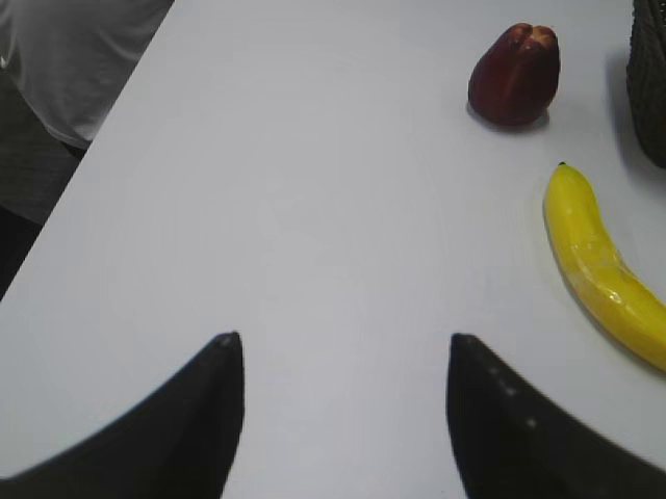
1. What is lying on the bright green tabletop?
The tabletop is white, not green.
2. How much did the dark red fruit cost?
I can't tell its price from a photo.
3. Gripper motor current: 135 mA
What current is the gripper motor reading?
The gripper motor current reads 135 mA.
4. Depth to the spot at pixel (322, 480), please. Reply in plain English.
The spot at pixel (322, 480) lies at roughly 26.1 cm from the camera.
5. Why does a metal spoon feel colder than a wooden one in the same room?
Metal conducts heat away from your hand faster than wood does.
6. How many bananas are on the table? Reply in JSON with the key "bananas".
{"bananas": 1}
